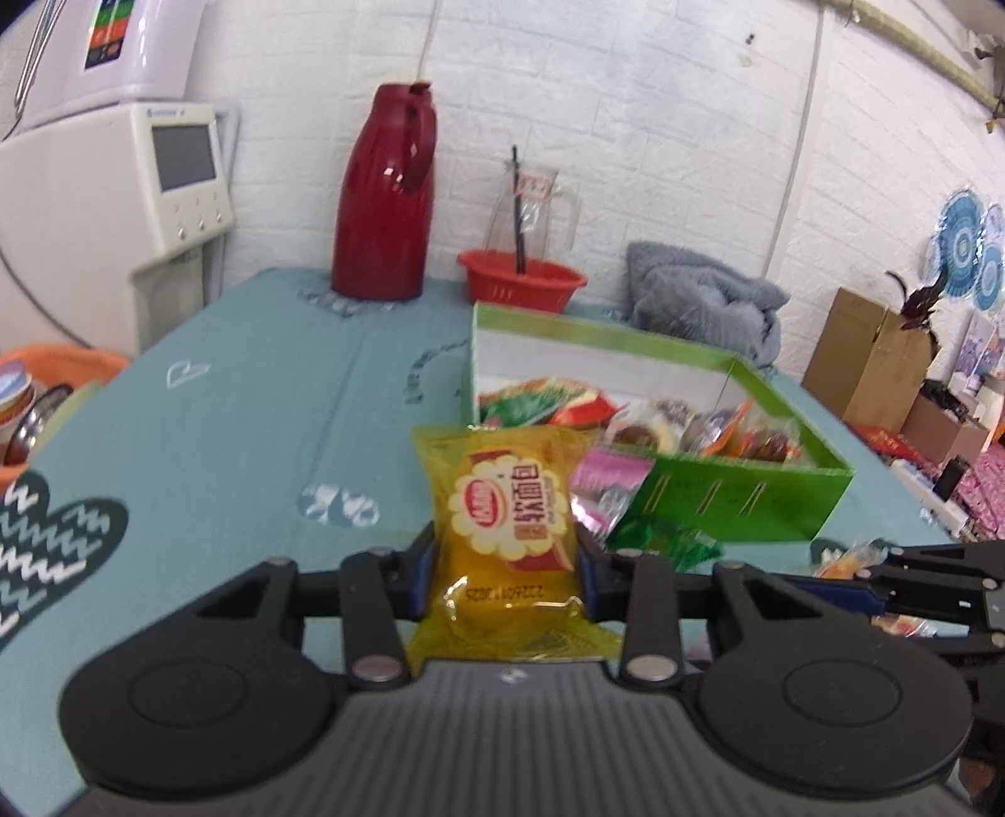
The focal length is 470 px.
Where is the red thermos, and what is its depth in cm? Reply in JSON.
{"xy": [383, 195], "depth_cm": 52.6}
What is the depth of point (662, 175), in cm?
66.8
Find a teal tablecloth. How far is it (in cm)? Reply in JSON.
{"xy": [220, 428], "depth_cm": 28.9}
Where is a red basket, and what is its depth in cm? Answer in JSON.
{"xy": [521, 279], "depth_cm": 56.3}
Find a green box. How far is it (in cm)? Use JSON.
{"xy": [742, 509], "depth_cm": 27.5}
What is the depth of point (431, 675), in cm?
5.8
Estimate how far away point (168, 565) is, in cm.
18.5
